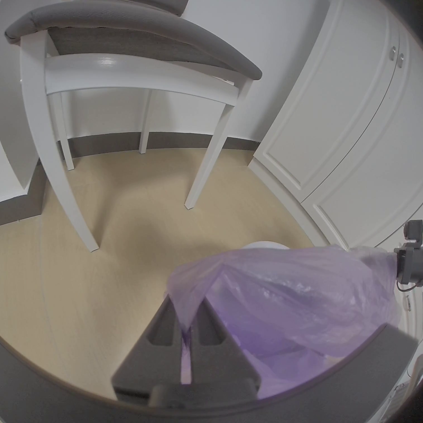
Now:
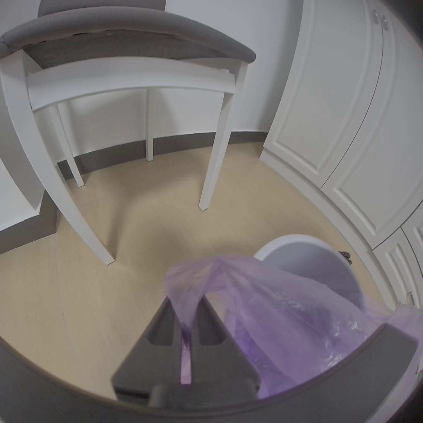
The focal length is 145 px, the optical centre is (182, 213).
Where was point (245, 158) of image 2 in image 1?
[234, 164]
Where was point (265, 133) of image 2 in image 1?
[257, 142]
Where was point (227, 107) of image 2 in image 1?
[226, 117]
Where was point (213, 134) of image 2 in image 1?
[209, 137]
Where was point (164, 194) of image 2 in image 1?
[152, 188]
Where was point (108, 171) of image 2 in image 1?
[99, 158]
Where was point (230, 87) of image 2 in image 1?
[233, 100]
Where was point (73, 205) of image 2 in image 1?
[69, 190]
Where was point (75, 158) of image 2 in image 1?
[69, 140]
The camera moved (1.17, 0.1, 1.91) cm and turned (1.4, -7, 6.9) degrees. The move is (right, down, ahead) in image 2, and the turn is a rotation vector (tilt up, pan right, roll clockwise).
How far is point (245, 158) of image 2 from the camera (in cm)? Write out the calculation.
In image 1: (234, 164)
Lens distortion: too large to triangulate
Depth ≈ 78.9 cm
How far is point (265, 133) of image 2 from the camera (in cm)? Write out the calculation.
In image 1: (257, 142)
Lens distortion: too large to triangulate
Depth ≈ 98.3 cm
